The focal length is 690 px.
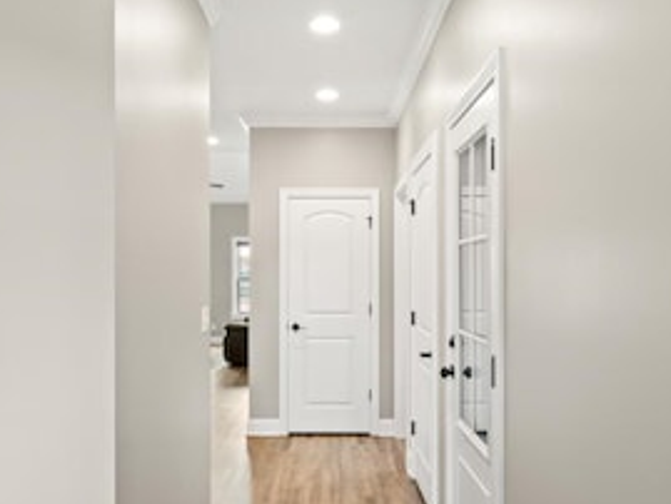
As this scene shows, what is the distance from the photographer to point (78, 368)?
5.90 feet

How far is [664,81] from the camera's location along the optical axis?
119 centimetres

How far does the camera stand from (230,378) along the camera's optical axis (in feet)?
31.4

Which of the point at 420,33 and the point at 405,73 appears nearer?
the point at 420,33

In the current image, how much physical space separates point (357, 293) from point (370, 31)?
8.15 ft

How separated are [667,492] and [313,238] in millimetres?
4851

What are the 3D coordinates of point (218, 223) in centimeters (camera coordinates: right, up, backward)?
(-224, 52, -1295)

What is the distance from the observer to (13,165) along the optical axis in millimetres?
1705

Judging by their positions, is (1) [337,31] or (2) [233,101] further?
(2) [233,101]

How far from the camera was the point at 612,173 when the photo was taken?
1.42m

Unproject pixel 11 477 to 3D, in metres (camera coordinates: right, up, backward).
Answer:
(-0.81, -0.56, -1.66)

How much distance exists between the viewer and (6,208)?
5.51ft

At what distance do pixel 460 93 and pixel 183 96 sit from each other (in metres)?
1.17

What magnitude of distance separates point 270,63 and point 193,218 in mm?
1818

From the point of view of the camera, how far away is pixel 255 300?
5.93 metres

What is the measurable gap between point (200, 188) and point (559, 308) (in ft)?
6.38

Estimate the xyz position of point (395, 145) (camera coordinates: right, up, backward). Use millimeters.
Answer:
(501, 896, -5943)

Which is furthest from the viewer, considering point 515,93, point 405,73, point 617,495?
point 405,73

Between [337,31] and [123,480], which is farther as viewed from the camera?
[337,31]

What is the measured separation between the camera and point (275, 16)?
3718 mm

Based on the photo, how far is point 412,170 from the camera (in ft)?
15.2

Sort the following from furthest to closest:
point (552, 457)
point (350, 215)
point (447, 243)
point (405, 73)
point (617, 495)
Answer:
point (350, 215) → point (405, 73) → point (447, 243) → point (552, 457) → point (617, 495)

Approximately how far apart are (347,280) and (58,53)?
4.23 m
